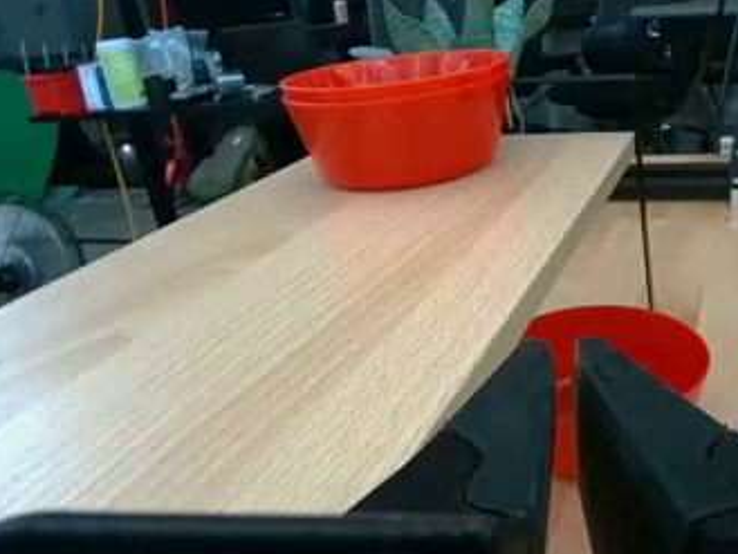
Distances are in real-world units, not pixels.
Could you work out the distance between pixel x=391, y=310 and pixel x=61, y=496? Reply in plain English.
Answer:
Roughly 0.105 m.
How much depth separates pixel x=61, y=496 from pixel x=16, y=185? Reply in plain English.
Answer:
Roughly 3.180 m farther from the camera.
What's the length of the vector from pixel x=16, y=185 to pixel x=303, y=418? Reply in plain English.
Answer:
Approximately 3.516 m.
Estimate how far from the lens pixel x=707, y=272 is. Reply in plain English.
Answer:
I'd say 0.548 m.
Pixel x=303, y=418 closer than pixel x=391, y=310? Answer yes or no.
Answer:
yes
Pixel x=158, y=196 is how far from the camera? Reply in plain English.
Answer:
Pixel x=158, y=196 sits about 3.187 m away.
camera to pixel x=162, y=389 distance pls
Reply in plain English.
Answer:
Around 0.227 m.
